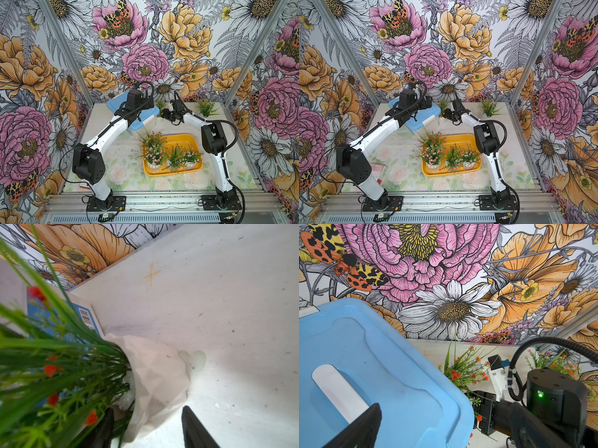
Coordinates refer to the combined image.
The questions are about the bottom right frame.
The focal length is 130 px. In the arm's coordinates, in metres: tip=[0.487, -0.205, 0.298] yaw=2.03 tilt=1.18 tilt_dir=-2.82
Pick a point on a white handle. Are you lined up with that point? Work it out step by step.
White handle: at (335, 389)
Spot straight below the gripper: (421, 429)
Gap right in the picture ≈ -0.118 m
Gap up in the picture ≈ 0.038 m
Picture right, in the arm's axes = (cos(yaw), sin(yaw)) = (cos(2.03), sin(2.03)) = (-0.443, 0.896)
Picture up, in the arm's axes = (-sin(yaw), cos(yaw)) = (-0.896, -0.443)
Move = gap right × picture right + gap up × picture up = -0.118 × (-0.443, 0.896) + 0.038 × (-0.896, -0.443) = (0.018, -0.123) m
Goal = tip + move = (0.487, -0.205) + (0.018, -0.123) = (0.505, -0.328) m
Length of the move = √(0.018² + (-0.123)²) = 0.124 m
Lined up (within 0.02 m)? 0.124 ≥ 0.02, so no
